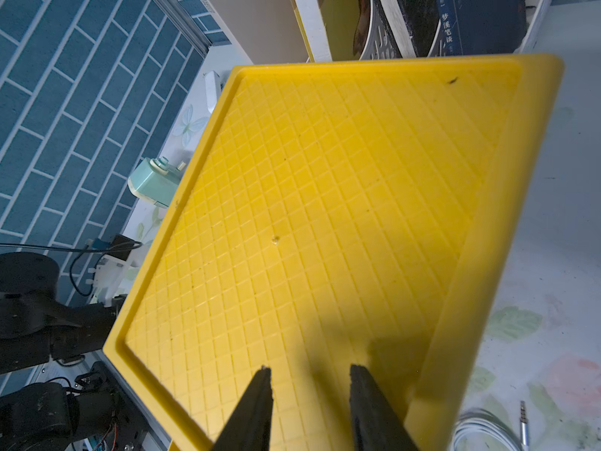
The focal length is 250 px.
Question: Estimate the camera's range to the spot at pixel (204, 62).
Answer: 67.7 cm

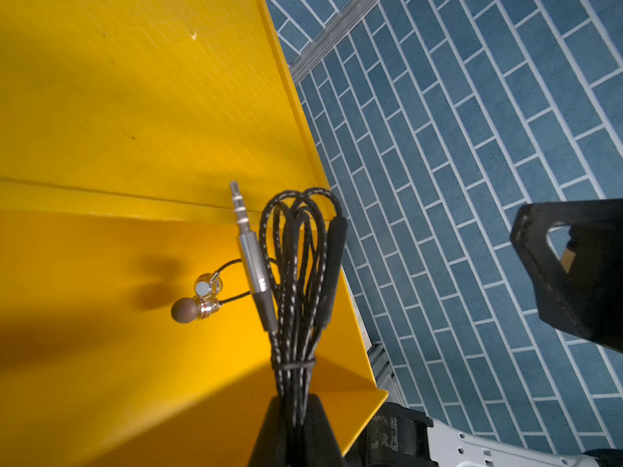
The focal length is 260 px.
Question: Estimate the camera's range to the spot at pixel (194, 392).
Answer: 13.9 cm

